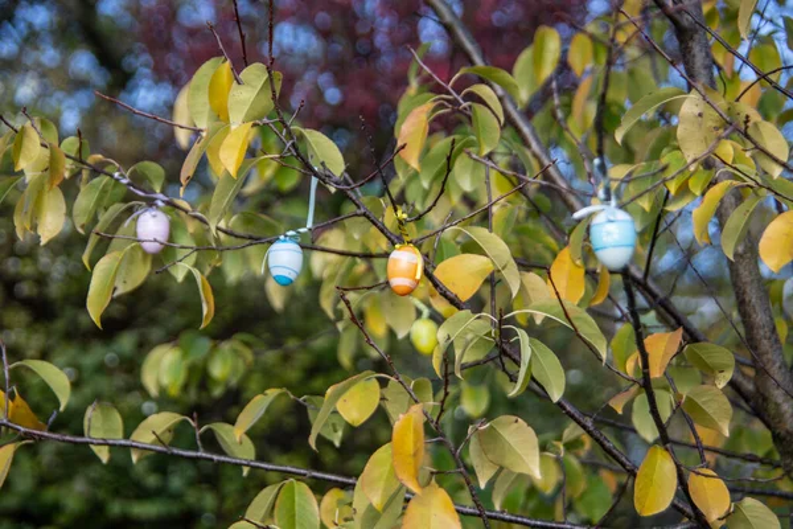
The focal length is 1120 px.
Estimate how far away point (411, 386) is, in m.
1.234
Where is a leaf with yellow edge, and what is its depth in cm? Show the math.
Pixel: (409, 447)
Endpoints: (407, 487), (411, 406)
Apparent span = √((411 - 407)² + (487 - 406)²) = 81 px
Actual span ≈ 7.2 cm
Distance from the camera = focal length × actual span / apparent span = 1120 × 7.2 / 81 = 99.6 cm
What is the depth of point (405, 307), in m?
1.541
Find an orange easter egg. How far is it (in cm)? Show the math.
Pixel: (405, 269)
Endpoints: (401, 295), (409, 245)
Apparent span = √((409 - 401)² + (295 - 245)²) = 51 px
Actual span ≈ 5.3 cm
Distance from the camera = focal length × actual span / apparent span = 1120 × 5.3 / 51 = 116.4 cm
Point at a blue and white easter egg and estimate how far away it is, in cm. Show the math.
Pixel: (613, 237)
Endpoints: (609, 208), (616, 270)
Apparent span = √((616 - 609)² + (270 - 208)²) = 62 px
Actual span ≈ 5.9 cm
Distance from the camera = focal length × actual span / apparent span = 1120 × 5.9 / 62 = 106.6 cm
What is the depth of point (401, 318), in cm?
153.5
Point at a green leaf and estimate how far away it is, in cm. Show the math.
Pixel: (574, 315)
Endpoints: (533, 303), (605, 343)
Apparent span = √((605 - 533)² + (343 - 303)²) = 82 px
Actual span ≈ 8.2 cm
Distance from the camera = focal length × actual span / apparent span = 1120 × 8.2 / 82 = 112.0 cm
